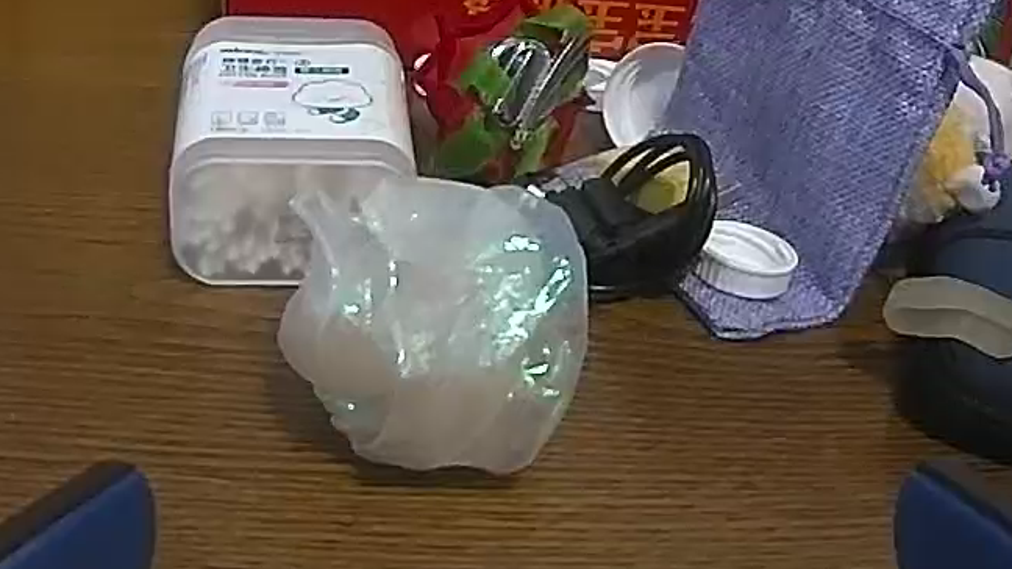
Starting from the centre of the picture, which direction leads toward the purple cloth pouch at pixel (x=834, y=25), right or left? -> right
If this photo were placed immediately to the left of another photo, would the purple cloth pouch be closer to the join than to this photo's outer edge? -> yes
If this photo were mirrored left to right, would the white plastic container at pixel (x=288, y=103) end up on the right half? -> yes
